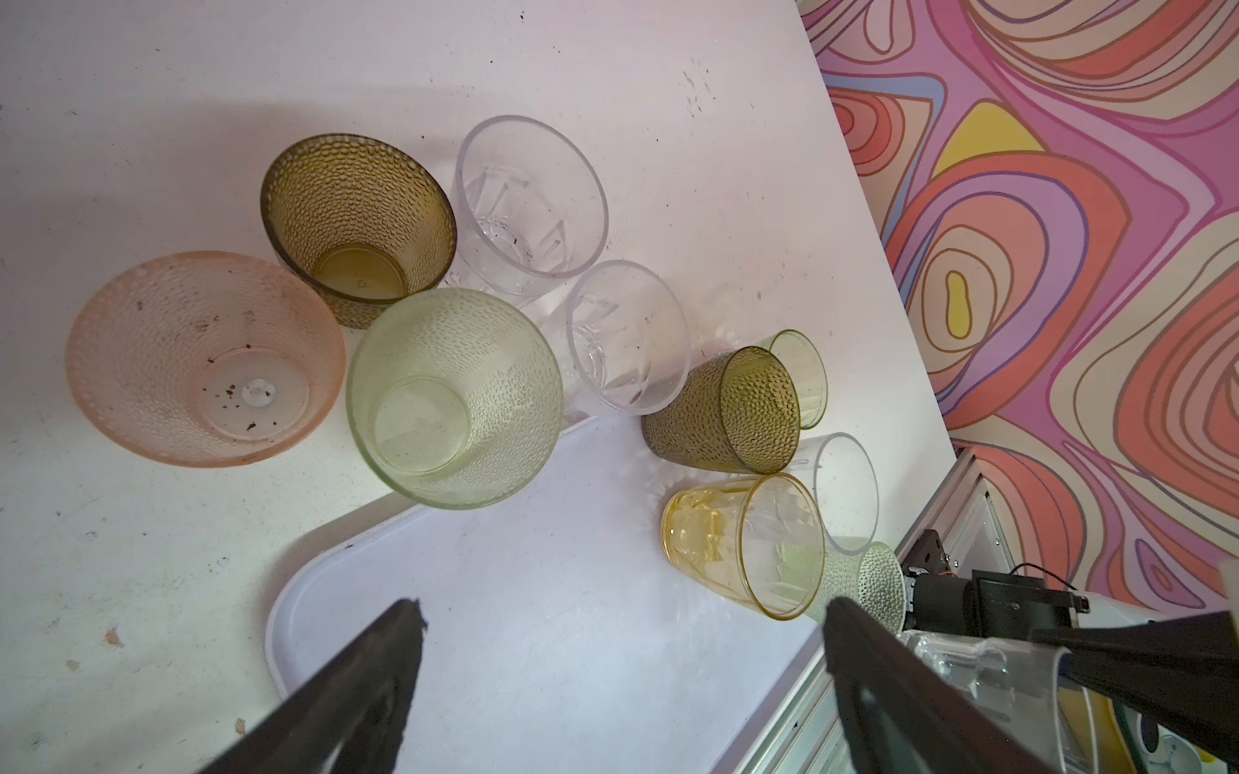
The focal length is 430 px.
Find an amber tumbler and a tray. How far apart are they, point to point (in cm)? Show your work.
Amber tumbler: pixel (729, 426), depth ≈ 26.2 cm
Tray: pixel (591, 665), depth ≈ 28.6 cm
Difference in the image plane ≈ 17.3 cm
Depth difference = 28.6 − 26.2 = 2.4 cm
Straight-line distance = √(difference in the image plane² + depth difference²) = √(17.3² + 2.4²) = 17.5 cm
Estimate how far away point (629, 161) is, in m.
0.387
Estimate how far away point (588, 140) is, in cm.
36.6
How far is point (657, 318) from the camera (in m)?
0.282
